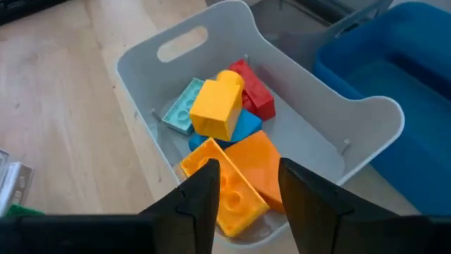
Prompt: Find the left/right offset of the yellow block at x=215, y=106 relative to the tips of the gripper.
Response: 1.9 cm to the left

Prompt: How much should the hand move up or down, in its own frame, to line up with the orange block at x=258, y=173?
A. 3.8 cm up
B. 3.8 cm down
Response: B. 3.8 cm down

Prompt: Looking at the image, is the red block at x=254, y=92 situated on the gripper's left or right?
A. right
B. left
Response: A. right

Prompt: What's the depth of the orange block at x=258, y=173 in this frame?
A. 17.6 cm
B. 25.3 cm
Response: A. 17.6 cm

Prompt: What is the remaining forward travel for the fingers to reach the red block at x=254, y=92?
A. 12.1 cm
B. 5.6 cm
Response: A. 12.1 cm

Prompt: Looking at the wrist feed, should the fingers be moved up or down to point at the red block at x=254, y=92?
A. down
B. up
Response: B. up

